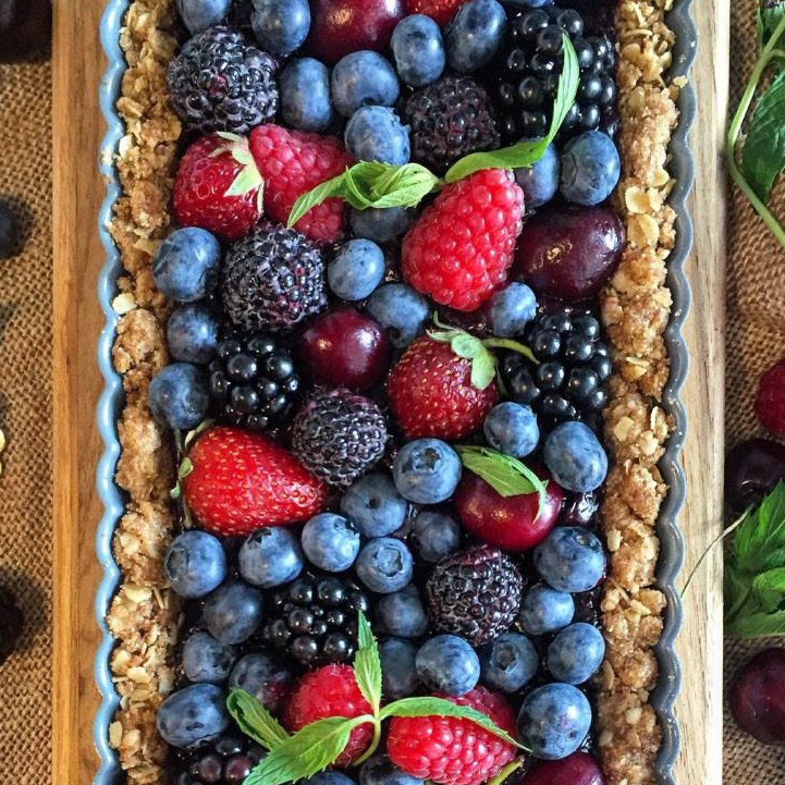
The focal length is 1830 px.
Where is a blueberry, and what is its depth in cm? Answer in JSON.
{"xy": [554, 720], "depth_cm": 35.0}
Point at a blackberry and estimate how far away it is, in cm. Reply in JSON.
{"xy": [544, 72], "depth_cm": 35.0}
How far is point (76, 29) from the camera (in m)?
0.370
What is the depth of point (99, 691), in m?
0.359
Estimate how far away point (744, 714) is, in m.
0.393
